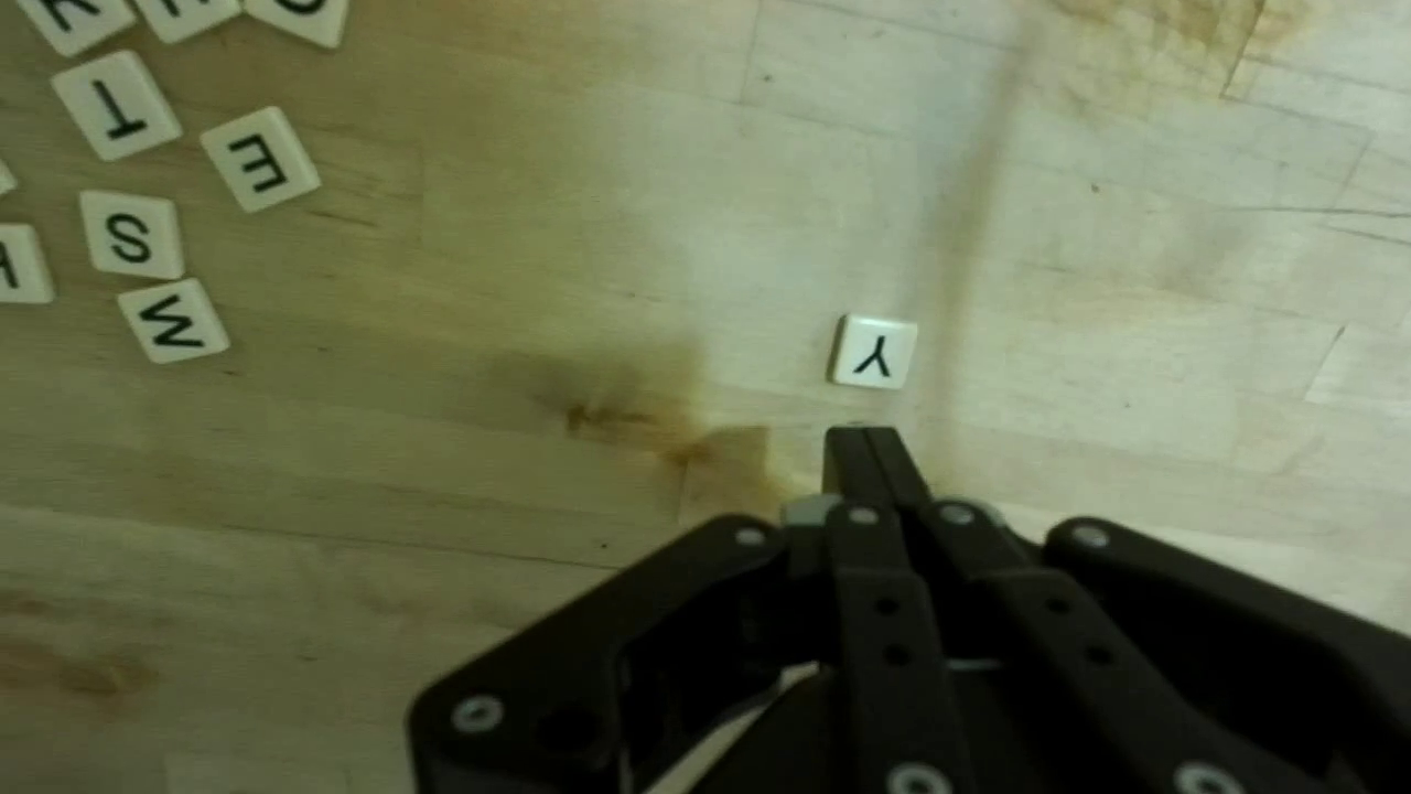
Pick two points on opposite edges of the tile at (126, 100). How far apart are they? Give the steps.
Physical span ≈ 2.0 cm
Edge pixels: (80, 127), (156, 84)
Apparent span = √((156 − 80)² + (127 − 84)²) = 87 px
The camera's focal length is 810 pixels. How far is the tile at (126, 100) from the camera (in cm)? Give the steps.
Distance = focal length × physical span ÷ apparent span = 810 × 2.0 ÷ 87 = 18.6 cm
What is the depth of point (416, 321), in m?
0.203
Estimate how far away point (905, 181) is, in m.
0.193
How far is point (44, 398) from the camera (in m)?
0.208
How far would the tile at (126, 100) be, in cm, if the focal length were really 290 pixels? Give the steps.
Distance = focal length × physical span ÷ apparent span = 290 × 2.0 ÷ 87 = 6.7 cm
